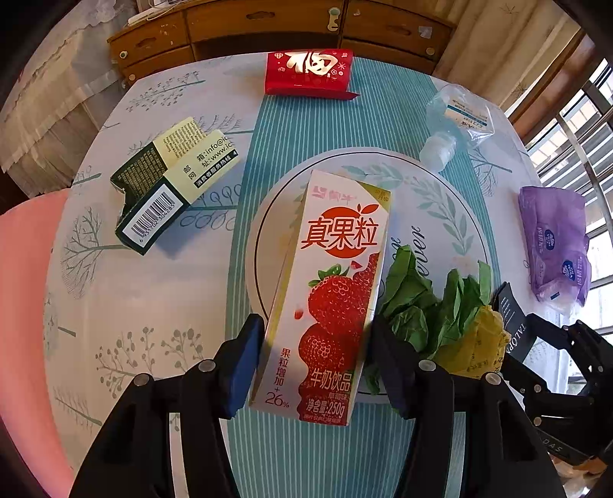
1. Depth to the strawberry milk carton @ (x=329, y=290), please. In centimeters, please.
Approximately 11.3 centimeters
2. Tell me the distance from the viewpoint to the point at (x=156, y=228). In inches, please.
Approximately 5.0 inches
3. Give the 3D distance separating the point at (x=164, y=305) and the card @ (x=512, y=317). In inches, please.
Approximately 11.2 inches
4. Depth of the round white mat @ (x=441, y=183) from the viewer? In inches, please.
Approximately 7.4 inches
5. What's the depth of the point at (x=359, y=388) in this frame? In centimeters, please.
Approximately 13.7 centimeters
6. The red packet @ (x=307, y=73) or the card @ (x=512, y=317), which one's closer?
The card
